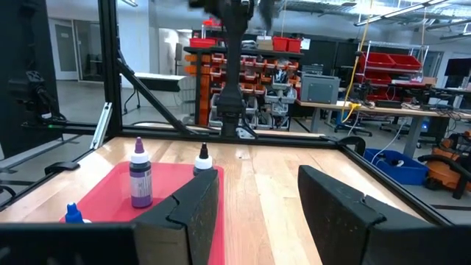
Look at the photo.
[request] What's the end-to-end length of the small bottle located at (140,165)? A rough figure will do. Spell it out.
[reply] twelve centimetres
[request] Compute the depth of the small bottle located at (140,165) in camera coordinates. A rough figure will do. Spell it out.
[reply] thirty-eight centimetres
